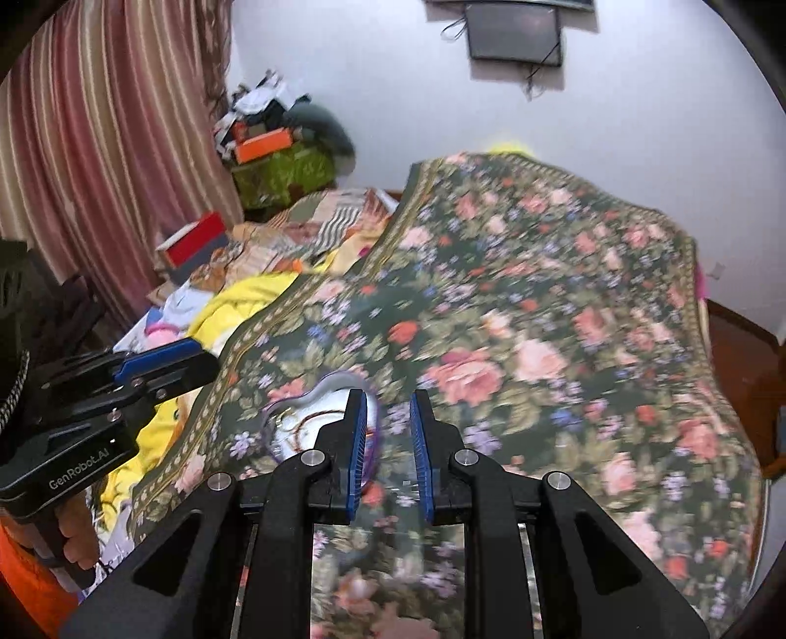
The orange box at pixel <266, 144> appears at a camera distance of 45.4 in.
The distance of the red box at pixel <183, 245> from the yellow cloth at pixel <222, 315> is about 27.5 in.
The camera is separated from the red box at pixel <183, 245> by 35.1 in.
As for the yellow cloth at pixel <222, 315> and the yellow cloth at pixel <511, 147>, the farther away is the yellow cloth at pixel <511, 147>.
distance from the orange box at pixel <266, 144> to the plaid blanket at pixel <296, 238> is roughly 26.7 in
